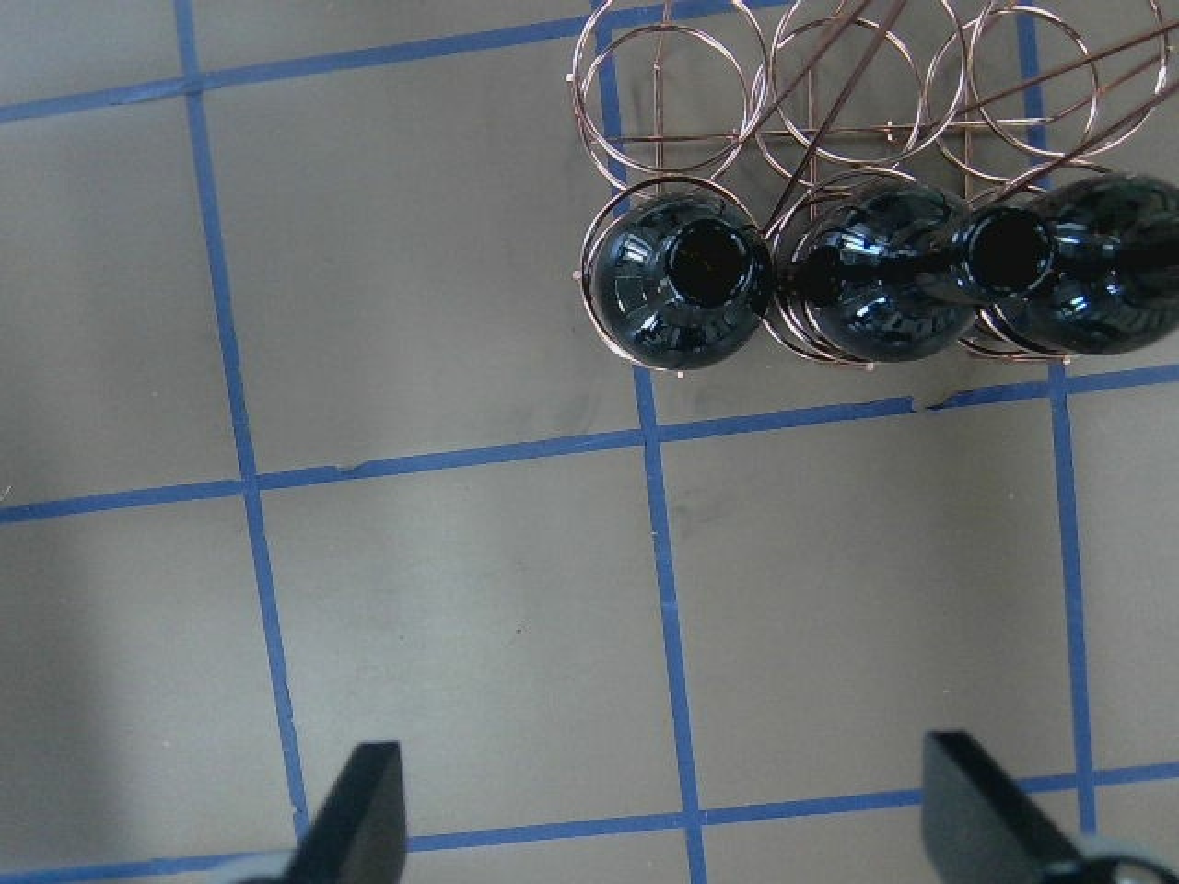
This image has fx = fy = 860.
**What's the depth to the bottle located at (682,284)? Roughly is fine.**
25 cm

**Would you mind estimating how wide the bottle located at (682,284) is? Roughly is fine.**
7 cm

